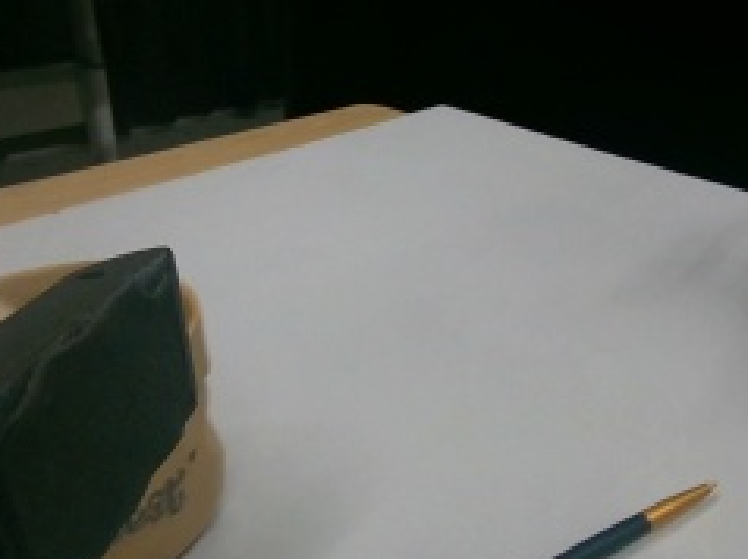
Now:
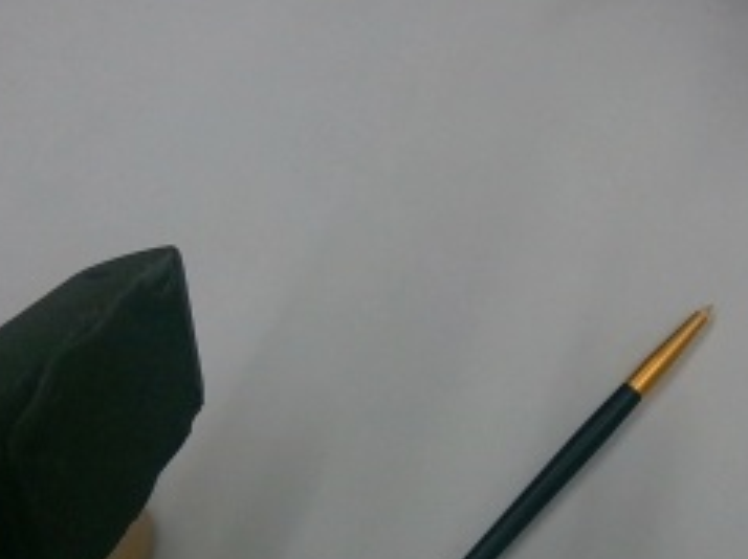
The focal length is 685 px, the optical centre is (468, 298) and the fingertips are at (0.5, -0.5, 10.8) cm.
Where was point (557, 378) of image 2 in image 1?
[583, 499]
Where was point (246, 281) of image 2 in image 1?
[332, 388]
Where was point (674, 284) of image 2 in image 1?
[686, 465]
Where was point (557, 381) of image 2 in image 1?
[582, 502]
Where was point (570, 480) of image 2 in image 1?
out of view
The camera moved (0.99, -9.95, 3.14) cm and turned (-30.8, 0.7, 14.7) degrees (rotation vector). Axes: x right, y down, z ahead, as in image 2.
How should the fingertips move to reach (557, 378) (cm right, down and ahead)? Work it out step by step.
Same point in image 1: (583, 499)
Lens distortion: small
Without the rotation = (583, 499) rotated by (30.8, -0.7, -14.7) degrees = (574, 90)
Shift in y = 90 − 378 = -288 px
Pixels from centre = 90 − 298 = -208 px
Depth = (focal length × move down − pixels from centre × move ahead) / shift = (685 × (-9.95) − (-208) × 3.14) / (-288) = (-6815.75 − (-653.12)) / (-288) = -6162.63 / (-288) = 21.4 cm
Right of the camera = (x − centre x) × depth / focal length = (557 − 468) × 21.4 / 685 = 2.8 cm
Down from the camera = (y − centre y) × depth / focal length = (378 − 298) × 21.4 / 685 = 2.5 cm
Offset = (right, down, depth) − fingertips = (2.8, 2.5, 21.4) − (0.5, -0.5, 10.8) = (2.3, 3.0, 10.6) cm
Would closing now pinch that exact spot? no
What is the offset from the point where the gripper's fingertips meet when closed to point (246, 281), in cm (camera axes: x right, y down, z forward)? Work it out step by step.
Same point in image 1: (332, 388)
Lens distortion: small
Without the rotation = (332, 388) rotated by (30.8, -0.7, -14.7) degrees = (293, 44)
Shift in y = 44 − 281 = -237 px
Pixels from centre = 44 − 298 = -254 px
Depth = (focal length × move down − pixels from centre × move ahead) / shift = (685 × (-9.95) − (-254) × 3.14) / (-237) = (-6815.75 − (-797.56)) / (-237) = -6018.19 / (-237) = 25.4 cm
Right of the camera = (x − centre x) × depth / focal length = (246 − 468) × 25.4 / 685 = -8.2 cm
Down from the camera = (y − centre y) × depth / focal length = (281 − 298) × 25.4 / 685 = -0.6 cm
Offset = (right, down, depth) − fingertips = (-8.2, -0.6, 25.4) − (0.5, -0.5, 10.8) = (-8.7, -0.1, 14.6) cm
Would closing now pinch that exact spot? no
